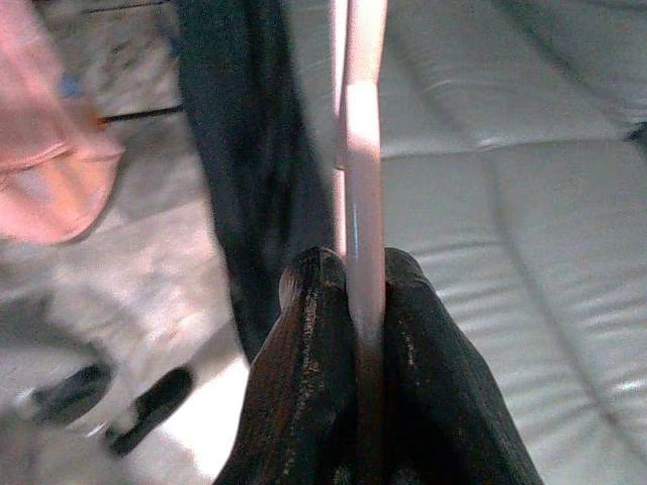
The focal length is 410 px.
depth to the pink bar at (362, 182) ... 3 in
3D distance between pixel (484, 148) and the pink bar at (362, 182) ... 25 in
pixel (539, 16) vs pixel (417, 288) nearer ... Pixel (417, 288)
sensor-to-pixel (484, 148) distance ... 25 in
